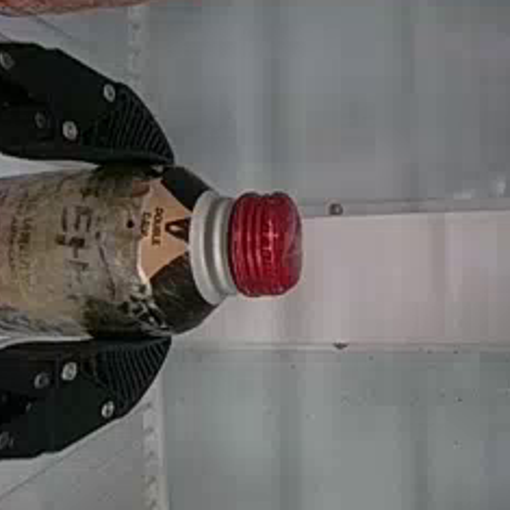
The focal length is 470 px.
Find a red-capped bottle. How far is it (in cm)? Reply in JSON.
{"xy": [105, 252], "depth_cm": 13.5}
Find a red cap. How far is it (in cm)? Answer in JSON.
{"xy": [265, 228], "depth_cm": 13.2}
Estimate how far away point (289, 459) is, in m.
0.328
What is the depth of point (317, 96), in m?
0.318
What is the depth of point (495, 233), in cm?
28.6
